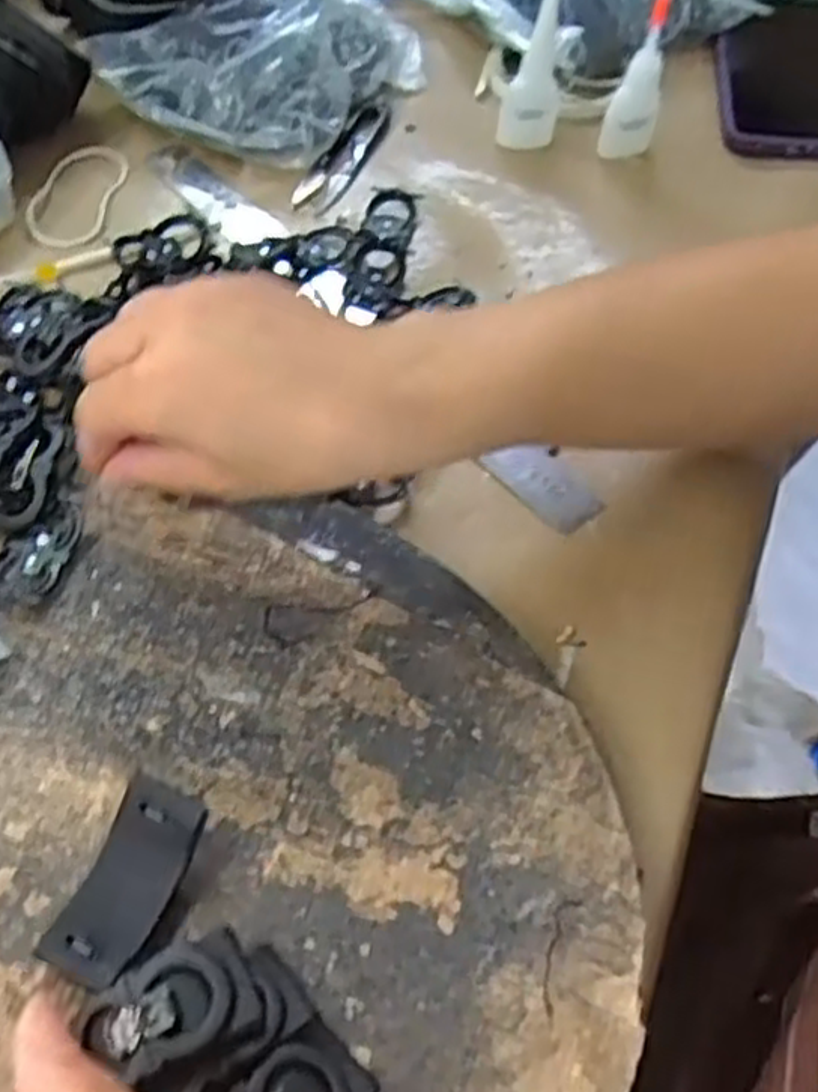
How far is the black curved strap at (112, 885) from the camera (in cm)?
29.6
